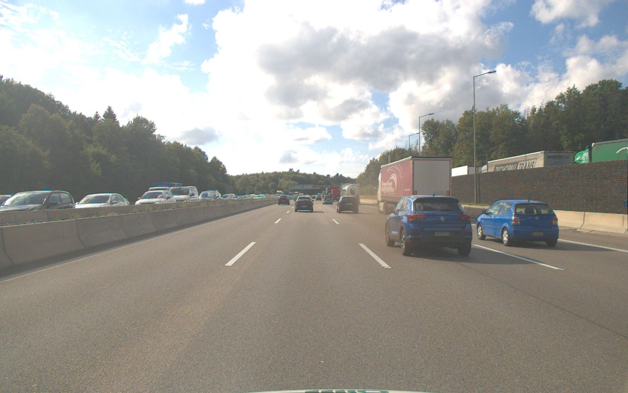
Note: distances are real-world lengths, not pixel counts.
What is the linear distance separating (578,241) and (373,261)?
9569 mm

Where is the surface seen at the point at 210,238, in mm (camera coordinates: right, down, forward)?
(-3867, 1514, 18715)

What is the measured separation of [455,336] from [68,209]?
1416 centimetres

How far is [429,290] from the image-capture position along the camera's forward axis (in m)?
8.62

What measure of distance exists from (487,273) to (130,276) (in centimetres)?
691

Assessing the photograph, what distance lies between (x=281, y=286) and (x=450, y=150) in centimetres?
2538

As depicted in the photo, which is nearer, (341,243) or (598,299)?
(598,299)

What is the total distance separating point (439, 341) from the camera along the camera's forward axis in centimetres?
563

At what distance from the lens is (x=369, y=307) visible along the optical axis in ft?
24.1

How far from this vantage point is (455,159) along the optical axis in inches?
1281

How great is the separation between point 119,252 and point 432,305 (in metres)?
9.43

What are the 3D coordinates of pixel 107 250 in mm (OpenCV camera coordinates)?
(-5756, 1480, 14344)

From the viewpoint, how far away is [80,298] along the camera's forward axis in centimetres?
775

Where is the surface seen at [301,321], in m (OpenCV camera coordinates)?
(-0.22, 1.50, 6.48)

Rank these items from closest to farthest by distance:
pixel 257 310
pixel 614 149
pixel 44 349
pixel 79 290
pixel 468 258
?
pixel 44 349
pixel 257 310
pixel 79 290
pixel 468 258
pixel 614 149

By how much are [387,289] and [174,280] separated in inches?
151

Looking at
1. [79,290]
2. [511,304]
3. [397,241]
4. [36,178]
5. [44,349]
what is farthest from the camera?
[36,178]

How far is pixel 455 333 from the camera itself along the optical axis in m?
5.96

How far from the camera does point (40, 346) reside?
5.33 metres

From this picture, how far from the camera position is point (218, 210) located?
120 ft

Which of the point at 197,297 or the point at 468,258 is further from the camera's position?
the point at 468,258

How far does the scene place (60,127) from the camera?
7607 centimetres

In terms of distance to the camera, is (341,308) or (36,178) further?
(36,178)
